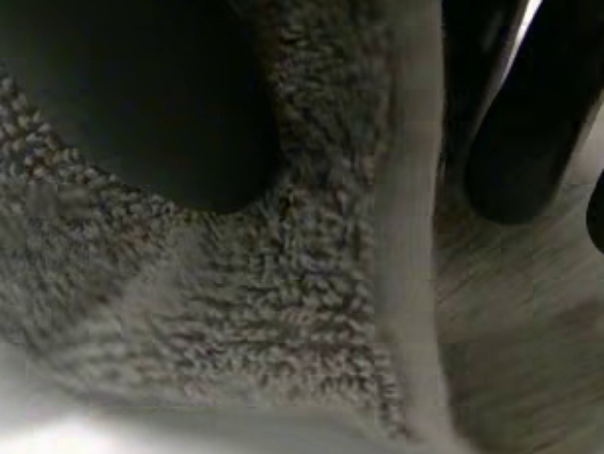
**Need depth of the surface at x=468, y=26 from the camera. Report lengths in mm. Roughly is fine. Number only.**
137

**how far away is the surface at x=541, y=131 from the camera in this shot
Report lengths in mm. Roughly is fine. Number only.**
127

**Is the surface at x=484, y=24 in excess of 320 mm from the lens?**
no

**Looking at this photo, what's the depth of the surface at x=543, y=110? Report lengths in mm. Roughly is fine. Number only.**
126

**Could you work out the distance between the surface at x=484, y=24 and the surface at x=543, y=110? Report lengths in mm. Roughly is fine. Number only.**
21

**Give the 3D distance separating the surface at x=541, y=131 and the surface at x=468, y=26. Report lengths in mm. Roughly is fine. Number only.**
24

